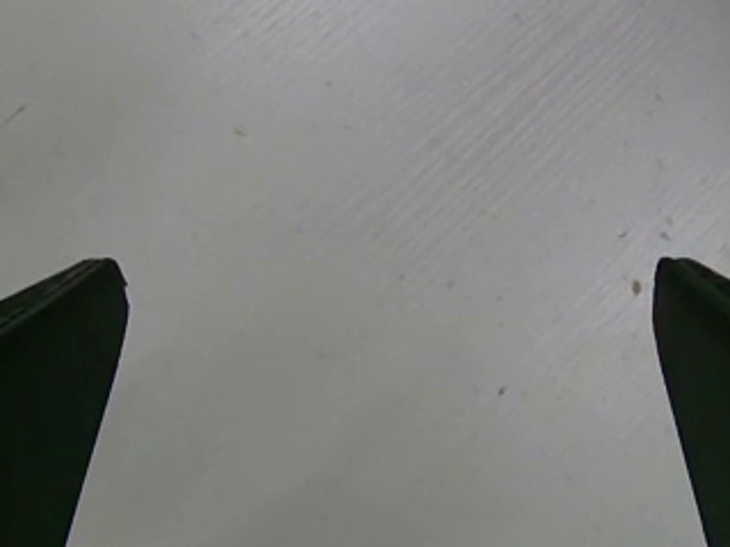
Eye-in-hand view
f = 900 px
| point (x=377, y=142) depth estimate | 347 mm |
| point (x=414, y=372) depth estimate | 360 mm |
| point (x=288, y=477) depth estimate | 359 mm |
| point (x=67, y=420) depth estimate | 133 mm |
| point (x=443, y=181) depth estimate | 351 mm |
